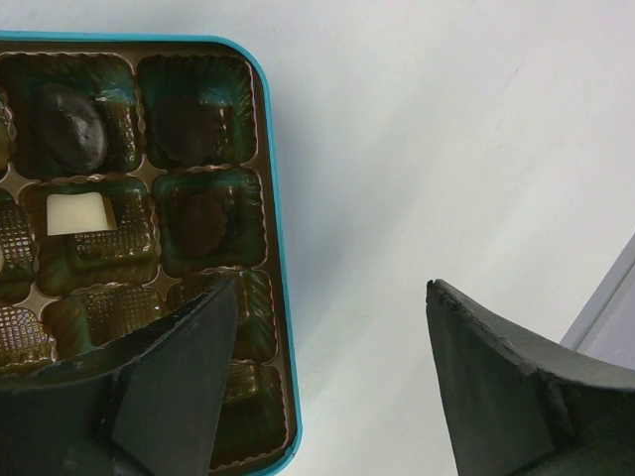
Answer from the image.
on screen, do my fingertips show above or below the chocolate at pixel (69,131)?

The fingertips appear below the chocolate at pixel (69,131) in the photo.

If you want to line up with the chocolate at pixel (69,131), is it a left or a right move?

Left for the chocolate at pixel (69,131).

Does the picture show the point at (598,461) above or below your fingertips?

The point at (598,461) appears below the fingertips in the picture.

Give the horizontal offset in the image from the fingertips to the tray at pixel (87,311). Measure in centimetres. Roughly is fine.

Looks like 11 centimetres to the left.

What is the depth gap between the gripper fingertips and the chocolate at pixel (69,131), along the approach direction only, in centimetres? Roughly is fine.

About 5 centimetres.

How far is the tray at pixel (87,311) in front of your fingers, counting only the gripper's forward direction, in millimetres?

11 millimetres forward.

